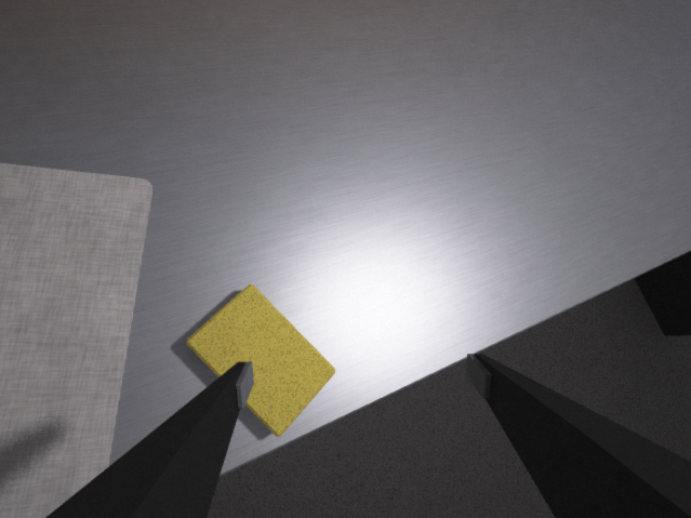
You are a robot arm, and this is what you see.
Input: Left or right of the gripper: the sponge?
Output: left
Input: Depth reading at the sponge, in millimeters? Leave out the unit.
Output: 254
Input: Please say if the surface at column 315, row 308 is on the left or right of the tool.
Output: left
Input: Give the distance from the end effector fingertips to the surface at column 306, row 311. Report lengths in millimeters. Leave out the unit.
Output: 176
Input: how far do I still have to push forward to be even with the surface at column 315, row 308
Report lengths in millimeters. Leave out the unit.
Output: 171
